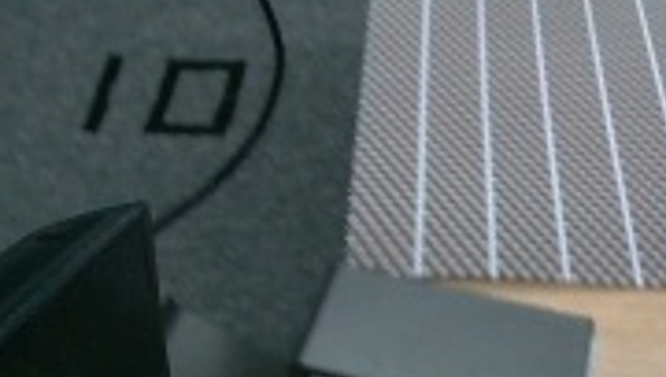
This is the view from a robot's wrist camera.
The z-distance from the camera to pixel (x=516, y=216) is 15 cm.
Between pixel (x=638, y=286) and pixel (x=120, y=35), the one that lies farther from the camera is pixel (x=120, y=35).
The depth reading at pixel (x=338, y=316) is 13 cm.
